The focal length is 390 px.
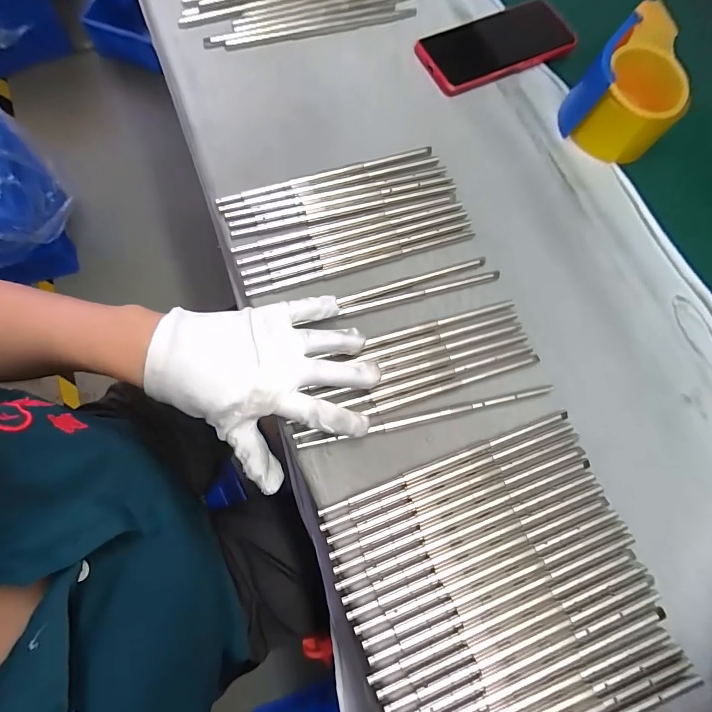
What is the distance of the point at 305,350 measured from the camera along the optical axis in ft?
0.979

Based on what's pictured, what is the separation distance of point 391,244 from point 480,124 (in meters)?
0.172

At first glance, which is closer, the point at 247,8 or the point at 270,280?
the point at 270,280

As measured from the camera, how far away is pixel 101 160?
1411 mm

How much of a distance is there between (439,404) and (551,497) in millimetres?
108

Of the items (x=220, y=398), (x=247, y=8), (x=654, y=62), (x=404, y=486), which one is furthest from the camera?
(x=247, y=8)

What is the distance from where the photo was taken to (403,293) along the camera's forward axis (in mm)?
353

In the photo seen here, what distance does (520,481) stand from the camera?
307mm

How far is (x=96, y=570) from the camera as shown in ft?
0.612

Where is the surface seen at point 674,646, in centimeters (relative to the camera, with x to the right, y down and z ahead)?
(22.0, 20.3, 27.8)

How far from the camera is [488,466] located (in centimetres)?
30.8

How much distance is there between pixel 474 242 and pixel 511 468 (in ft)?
0.664

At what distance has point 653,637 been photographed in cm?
27.9

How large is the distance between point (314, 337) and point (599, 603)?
0.280 metres

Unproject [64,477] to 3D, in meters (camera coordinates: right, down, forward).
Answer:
(-0.160, 0.067, 0.201)

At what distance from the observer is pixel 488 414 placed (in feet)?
1.074

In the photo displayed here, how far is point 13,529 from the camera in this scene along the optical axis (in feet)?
0.554

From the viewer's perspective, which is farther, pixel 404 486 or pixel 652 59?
pixel 652 59

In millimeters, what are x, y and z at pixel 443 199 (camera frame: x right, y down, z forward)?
(80, -146, 390)

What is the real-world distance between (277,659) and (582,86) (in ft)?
3.523

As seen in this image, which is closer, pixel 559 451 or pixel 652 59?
pixel 559 451

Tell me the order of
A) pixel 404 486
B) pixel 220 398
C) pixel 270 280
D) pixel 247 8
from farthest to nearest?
pixel 247 8 > pixel 270 280 > pixel 404 486 > pixel 220 398

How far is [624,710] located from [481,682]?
9.6 cm
